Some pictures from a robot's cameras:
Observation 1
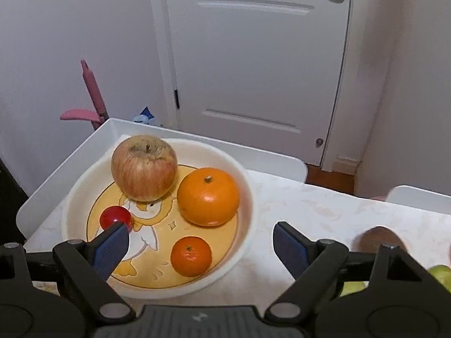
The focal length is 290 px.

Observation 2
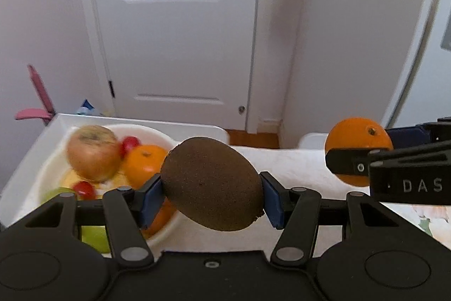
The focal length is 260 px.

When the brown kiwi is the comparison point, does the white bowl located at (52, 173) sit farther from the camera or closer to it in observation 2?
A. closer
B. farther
B
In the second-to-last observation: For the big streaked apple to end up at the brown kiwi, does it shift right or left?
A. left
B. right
B
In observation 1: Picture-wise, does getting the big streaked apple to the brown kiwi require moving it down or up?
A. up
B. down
B
